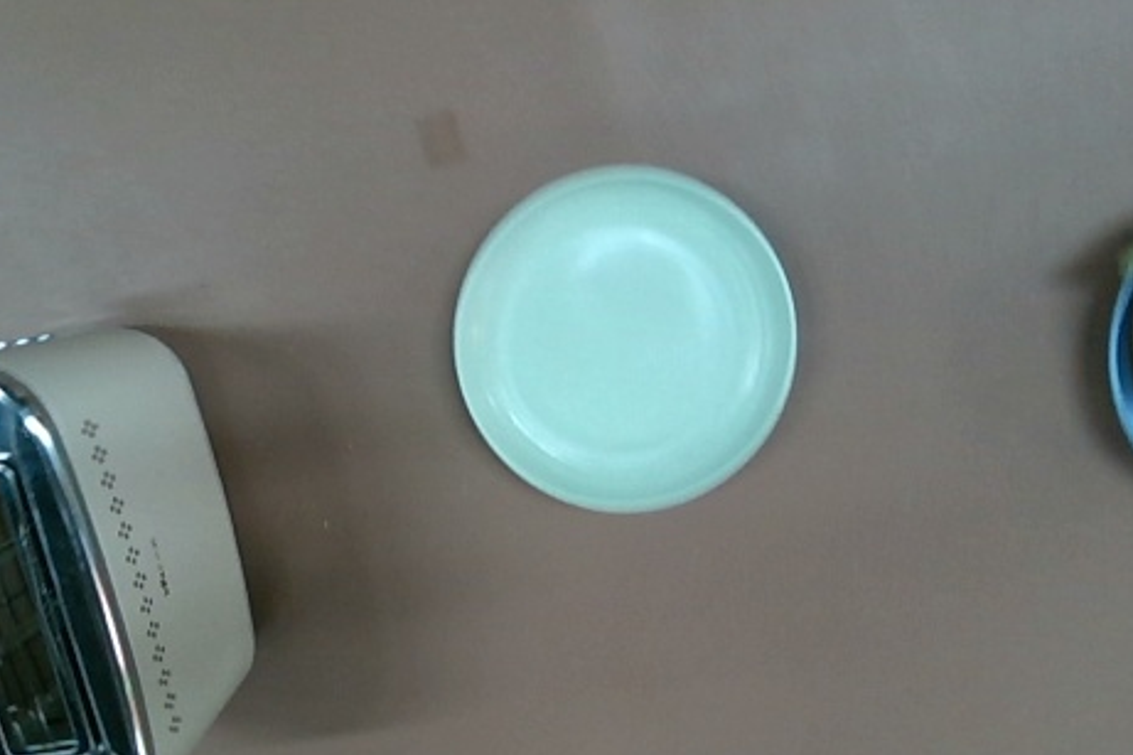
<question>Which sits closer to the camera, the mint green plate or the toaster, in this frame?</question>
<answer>The toaster</answer>
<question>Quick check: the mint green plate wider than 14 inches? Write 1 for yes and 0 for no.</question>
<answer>0</answer>
